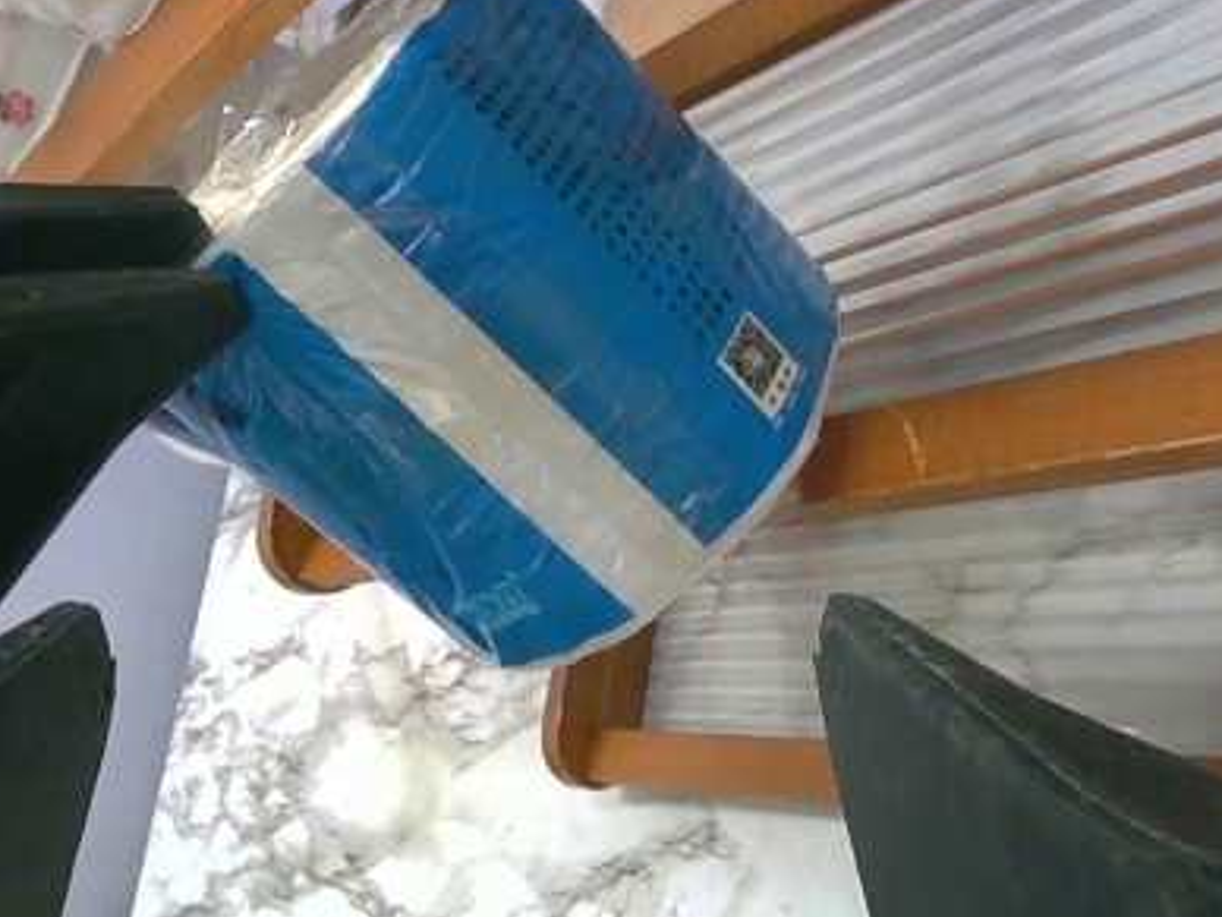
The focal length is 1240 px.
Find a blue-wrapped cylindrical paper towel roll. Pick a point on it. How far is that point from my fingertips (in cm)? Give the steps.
Where the fingertips would meet: pixel (458, 633), depth ≈ 14.9 cm
Blue-wrapped cylindrical paper towel roll: pixel (524, 370), depth ≈ 20.4 cm
Ahead = object depth - fingertip depth = 20.4 - 14.9 = 5.5 cm
Right of the fingertips ≈ 0.9 cm
Down from the fingertips ≈ -3.6 cm
Total distance = sqrt(ahead^2 + right^2 + down^2) = sqrt(5.5^2 + 0.9^2 + (-3.6)^2) = 6.6 cm
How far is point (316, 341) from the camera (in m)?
0.20
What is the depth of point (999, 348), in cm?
41.3
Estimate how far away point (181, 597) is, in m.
0.96
